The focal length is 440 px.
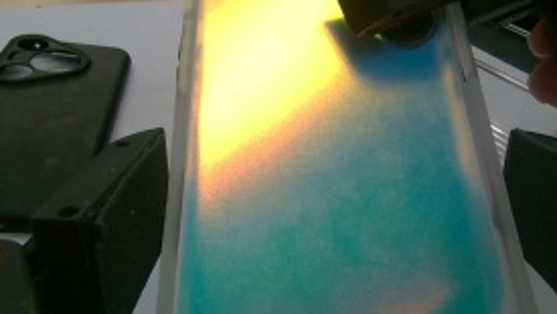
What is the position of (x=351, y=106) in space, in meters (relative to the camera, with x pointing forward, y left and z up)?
(0.095, -0.016, 0.011)

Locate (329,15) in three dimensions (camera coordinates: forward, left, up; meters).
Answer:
(0.103, -0.012, 0.034)

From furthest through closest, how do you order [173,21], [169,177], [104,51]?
[173,21] > [104,51] > [169,177]

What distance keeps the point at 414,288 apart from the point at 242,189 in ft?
0.125

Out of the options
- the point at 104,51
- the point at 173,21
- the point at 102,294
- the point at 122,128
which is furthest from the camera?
the point at 173,21

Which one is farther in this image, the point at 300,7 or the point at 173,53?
the point at 173,53

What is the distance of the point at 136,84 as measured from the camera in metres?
0.297

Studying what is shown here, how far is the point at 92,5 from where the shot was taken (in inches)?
15.13

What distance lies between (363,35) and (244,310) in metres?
0.064

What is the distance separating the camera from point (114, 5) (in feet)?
1.287

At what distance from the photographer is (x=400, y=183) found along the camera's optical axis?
88 millimetres

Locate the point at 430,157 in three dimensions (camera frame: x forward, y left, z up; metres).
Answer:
(0.090, -0.031, 0.000)

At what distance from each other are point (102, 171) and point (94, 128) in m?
0.175

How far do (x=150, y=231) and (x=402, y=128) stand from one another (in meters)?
0.055

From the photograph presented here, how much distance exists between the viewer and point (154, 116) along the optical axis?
27.2 centimetres

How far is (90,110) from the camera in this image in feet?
0.815

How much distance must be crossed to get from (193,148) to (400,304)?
0.051m

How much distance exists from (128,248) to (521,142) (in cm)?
7.8

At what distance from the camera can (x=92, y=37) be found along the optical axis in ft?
1.108

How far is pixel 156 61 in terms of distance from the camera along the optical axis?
1.069ft

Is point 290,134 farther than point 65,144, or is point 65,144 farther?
point 65,144

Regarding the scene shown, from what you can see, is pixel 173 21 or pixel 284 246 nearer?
pixel 284 246

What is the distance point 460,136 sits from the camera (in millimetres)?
90
